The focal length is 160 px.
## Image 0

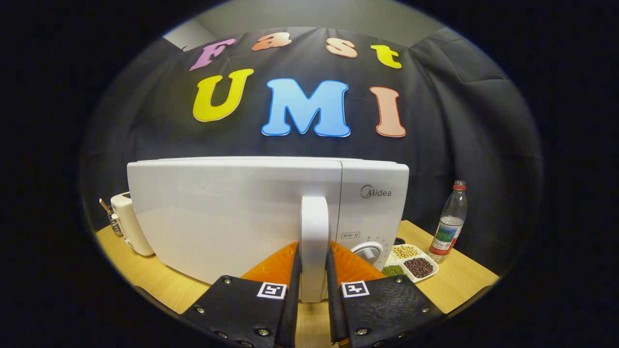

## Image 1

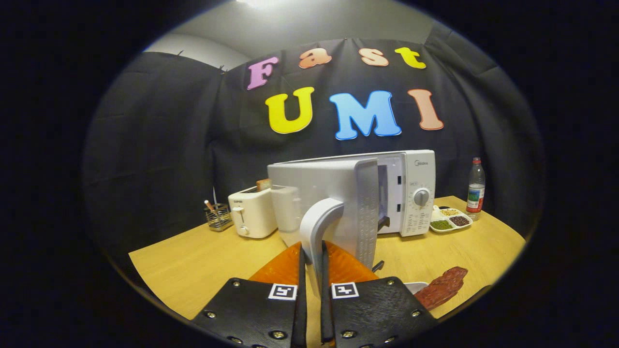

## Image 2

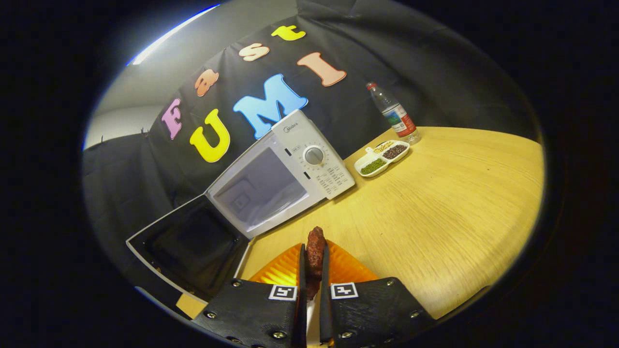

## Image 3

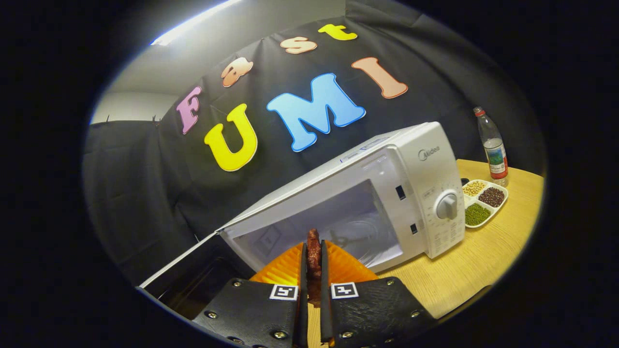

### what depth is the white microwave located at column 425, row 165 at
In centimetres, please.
Approx. 14.3cm.

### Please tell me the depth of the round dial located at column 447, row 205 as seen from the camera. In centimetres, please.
Approx. 14.8cm.

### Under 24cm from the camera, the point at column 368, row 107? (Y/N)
N.

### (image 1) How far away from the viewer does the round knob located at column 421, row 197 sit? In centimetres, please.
Approx. 29.4cm.

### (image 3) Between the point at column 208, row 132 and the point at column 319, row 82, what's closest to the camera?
The point at column 319, row 82.

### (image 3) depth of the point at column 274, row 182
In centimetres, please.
Approx. 66.0cm.

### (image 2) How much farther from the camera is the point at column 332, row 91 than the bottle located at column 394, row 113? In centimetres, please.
Approx. 36.2cm.

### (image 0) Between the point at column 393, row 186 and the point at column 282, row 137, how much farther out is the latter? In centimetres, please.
Approx. 44.2cm.

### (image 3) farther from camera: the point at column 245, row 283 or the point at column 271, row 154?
The point at column 271, row 154.

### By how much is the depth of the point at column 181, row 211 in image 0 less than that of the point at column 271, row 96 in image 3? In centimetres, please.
48.8cm.

